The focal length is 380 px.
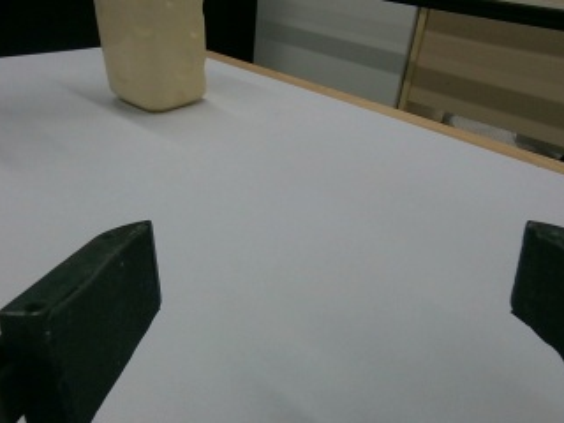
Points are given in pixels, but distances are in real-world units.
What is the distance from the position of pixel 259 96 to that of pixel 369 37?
118.2cm

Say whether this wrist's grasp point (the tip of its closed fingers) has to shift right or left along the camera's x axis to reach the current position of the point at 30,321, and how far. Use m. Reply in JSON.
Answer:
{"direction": "left", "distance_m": 0.051}

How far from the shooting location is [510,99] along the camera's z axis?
4.149ft

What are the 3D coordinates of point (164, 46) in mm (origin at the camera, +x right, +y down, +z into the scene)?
(-109, -154, 363)

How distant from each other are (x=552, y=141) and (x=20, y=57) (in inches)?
56.90

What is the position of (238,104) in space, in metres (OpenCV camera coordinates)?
(-0.048, -0.121, 0.437)

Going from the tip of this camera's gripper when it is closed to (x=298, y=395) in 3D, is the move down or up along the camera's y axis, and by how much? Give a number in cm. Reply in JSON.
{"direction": "down", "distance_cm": 6.9}

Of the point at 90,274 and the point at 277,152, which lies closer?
the point at 90,274

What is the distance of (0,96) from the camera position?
1.325 ft

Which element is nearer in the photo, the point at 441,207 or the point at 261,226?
the point at 261,226

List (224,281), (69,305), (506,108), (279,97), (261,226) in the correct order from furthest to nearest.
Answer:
(506,108) → (279,97) → (261,226) → (224,281) → (69,305)

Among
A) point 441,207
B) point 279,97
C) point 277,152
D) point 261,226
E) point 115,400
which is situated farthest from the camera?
point 279,97

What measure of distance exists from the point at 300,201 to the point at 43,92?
1.085 feet

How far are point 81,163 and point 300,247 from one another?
0.619ft

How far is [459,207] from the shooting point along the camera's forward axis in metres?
0.285

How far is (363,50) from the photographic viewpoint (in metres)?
1.492

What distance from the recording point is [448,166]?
1.127 feet

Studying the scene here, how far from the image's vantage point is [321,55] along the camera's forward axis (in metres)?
1.623

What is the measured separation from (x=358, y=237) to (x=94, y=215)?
0.553 feet

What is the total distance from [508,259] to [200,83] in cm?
33.4

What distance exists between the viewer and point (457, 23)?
4.173 ft

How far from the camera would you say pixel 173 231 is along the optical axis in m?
0.239

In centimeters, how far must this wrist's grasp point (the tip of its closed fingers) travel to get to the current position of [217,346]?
9.2

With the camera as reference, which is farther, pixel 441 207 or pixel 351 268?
pixel 441 207

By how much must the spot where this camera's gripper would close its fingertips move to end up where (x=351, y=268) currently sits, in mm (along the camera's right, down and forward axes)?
(26, 27, 110)

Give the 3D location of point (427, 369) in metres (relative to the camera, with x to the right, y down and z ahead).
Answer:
(0.065, 0.071, 0.169)

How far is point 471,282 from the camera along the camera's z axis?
21.7 centimetres
